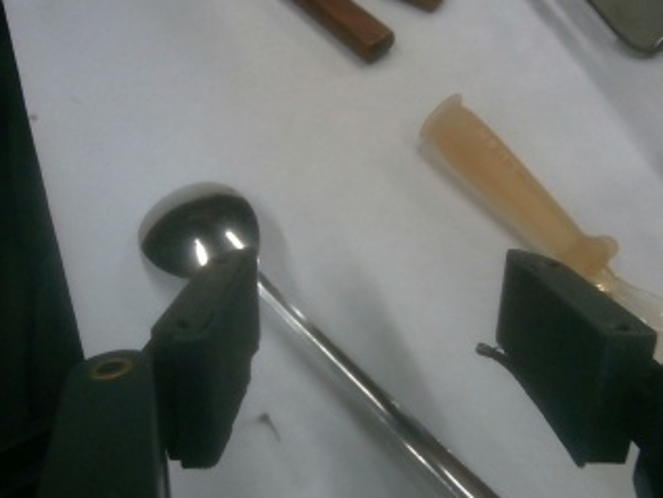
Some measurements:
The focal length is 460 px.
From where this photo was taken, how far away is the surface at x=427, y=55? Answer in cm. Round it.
20 cm

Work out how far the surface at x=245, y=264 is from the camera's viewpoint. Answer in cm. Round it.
9 cm

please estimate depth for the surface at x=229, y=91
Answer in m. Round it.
0.19 m

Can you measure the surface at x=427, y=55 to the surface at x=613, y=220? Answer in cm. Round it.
10 cm

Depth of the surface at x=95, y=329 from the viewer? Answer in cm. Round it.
15 cm

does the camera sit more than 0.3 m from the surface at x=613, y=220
no

